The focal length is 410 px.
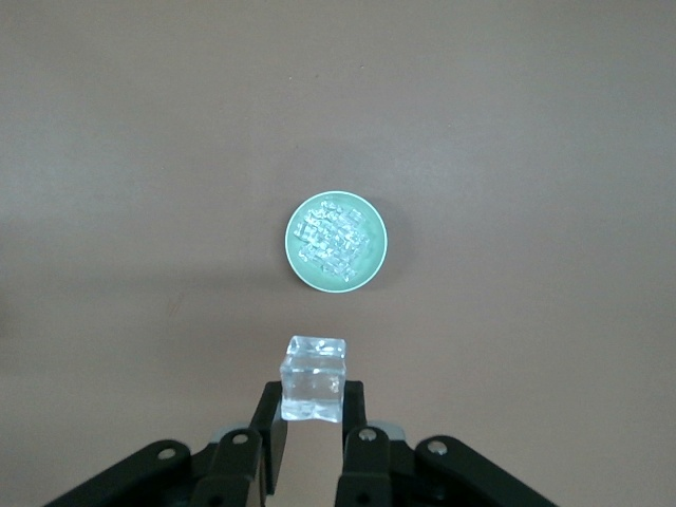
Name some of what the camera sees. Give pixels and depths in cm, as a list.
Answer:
- green bowl [297,265]: 55.4 cm

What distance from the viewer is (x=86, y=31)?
564mm

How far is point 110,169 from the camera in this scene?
58.4cm

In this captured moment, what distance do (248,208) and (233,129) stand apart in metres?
0.113

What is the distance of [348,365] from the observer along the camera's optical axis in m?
0.611

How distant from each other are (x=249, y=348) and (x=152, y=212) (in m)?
0.243

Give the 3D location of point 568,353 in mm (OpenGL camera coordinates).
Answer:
(340, -146, -604)

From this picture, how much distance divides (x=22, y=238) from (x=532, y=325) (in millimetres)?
764

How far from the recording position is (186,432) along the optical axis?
0.626 m

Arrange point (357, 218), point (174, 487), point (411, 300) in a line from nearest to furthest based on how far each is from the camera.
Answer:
point (174, 487) < point (357, 218) < point (411, 300)

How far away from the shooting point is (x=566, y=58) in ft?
1.833

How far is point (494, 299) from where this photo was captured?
59.7 cm

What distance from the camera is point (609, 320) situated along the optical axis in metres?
0.598

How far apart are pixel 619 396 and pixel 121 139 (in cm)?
82.5

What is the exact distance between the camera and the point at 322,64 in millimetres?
565

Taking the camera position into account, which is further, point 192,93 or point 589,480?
point 589,480

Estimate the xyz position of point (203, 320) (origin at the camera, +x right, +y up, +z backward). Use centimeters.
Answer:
(-20.4, -9.7, -60.7)
